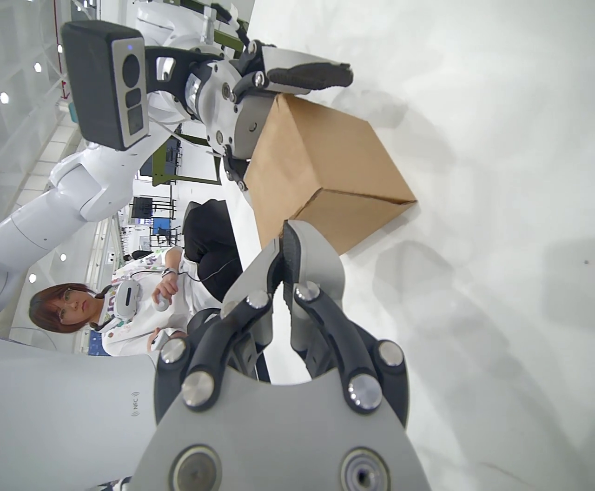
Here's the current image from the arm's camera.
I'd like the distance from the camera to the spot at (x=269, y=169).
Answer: about 14.9 centimeters
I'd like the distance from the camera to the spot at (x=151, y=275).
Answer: about 89.6 centimeters
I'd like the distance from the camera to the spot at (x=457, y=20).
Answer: about 11.7 centimeters
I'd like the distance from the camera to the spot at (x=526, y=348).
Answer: about 9.7 centimeters
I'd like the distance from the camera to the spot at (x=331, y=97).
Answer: about 21.4 centimeters
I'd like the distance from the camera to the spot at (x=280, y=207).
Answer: about 13.9 centimeters
